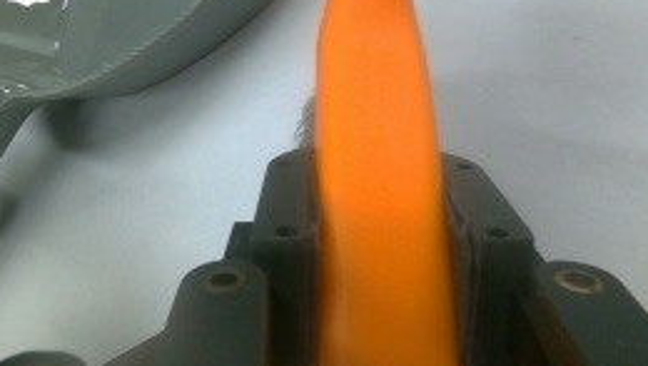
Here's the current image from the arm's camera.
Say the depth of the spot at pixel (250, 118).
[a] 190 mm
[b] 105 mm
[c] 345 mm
[a] 190 mm
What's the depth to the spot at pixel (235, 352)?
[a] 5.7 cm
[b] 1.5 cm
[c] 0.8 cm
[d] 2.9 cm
[a] 5.7 cm
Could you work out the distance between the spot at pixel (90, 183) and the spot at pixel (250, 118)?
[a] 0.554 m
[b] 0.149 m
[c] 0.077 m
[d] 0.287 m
[c] 0.077 m
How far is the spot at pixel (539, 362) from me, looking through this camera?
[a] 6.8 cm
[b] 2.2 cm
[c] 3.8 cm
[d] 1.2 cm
[a] 6.8 cm
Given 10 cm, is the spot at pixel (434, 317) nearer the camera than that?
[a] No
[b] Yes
[b] Yes
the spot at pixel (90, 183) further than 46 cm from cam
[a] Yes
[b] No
[b] No
